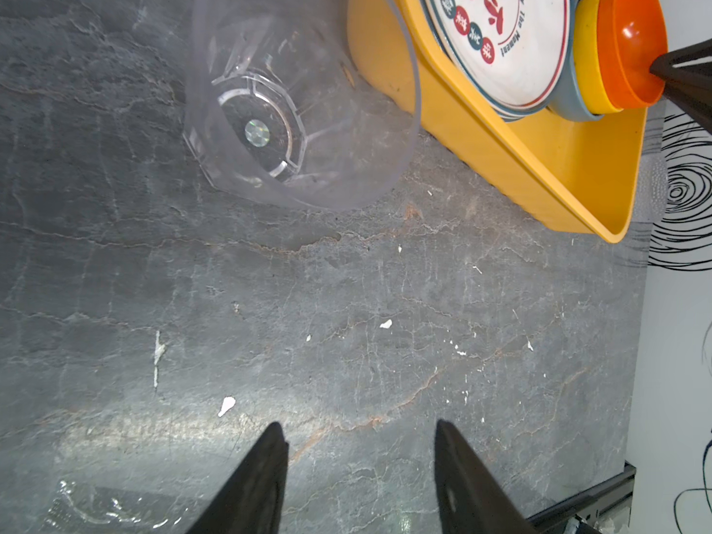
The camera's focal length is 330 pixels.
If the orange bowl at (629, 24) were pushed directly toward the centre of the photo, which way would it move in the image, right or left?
left

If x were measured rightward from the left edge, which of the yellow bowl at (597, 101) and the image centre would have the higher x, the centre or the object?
the object

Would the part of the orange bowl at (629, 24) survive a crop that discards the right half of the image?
no

